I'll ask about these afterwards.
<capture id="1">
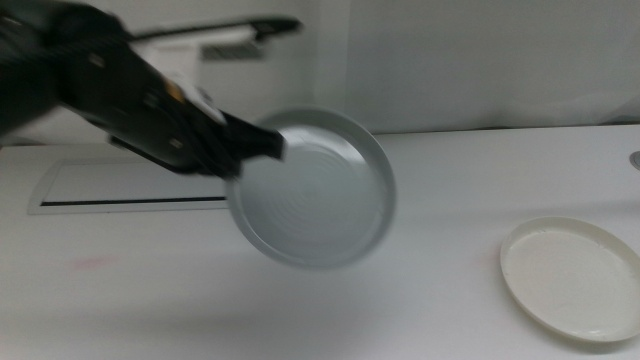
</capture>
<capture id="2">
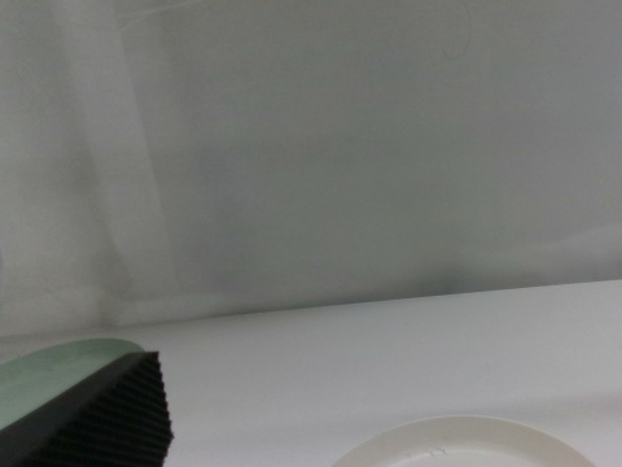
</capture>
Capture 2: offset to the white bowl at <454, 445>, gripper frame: 38 millimeters to the right, 193 millimeters down, 219 millimeters forward
